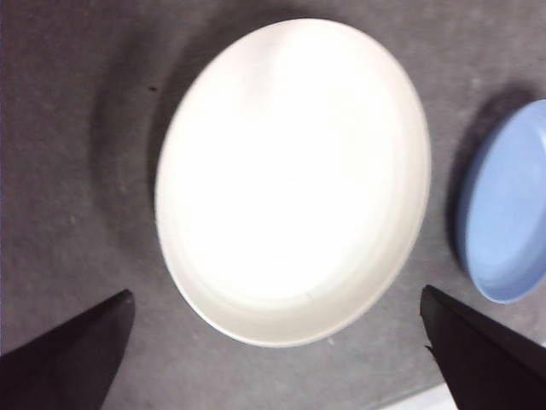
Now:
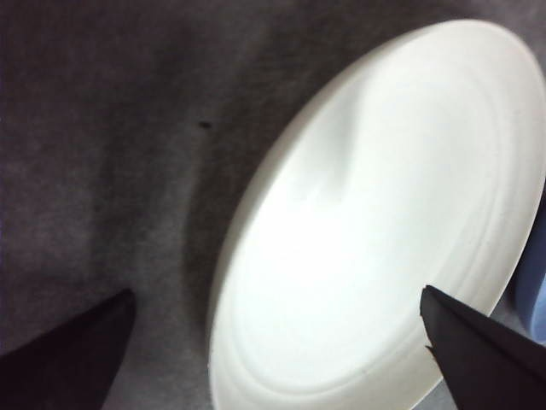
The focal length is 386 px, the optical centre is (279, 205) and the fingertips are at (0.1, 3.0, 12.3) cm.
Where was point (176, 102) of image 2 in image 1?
[134, 74]
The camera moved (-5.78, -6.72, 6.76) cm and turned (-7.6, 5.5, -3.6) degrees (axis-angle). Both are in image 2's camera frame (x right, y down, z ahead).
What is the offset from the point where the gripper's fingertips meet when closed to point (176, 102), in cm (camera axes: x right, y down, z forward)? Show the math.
Same point in image 1: (134, 74)
Lens distortion: small
Corrected for the turn = (134, 74) rotated by (7.6, -5.5, 3.6) degrees = (91, -5)
Shift in y = -5 - 102 = -107 px
Pixels from centre = -5 - 205 = -210 px
Depth = (focal length × move down - pixels from centre × move ahead) / shift = (386 × (-6.72) - (-210) × 6.76) / (-107) = (-2593.92 - (-1419.6)) / (-107) = -1174.32 / (-107) = 11.0 cm
Right of the camera = (x - centre x) × depth / focal length = (176 - 279) × 11.0 / 386 = -2.9 cm
Down from the camera = (y - centre y) × depth / focal length = (102 - 205) × 11.0 / 386 = -2.9 cm
Offset = (right, down, depth) - fingertips = (-2.9, -2.9, 11.0) - (0.1, 3.0, 12.3) = (-3.0, -5.9, -1.3) cm
Would closing now pinch that exact spot? no
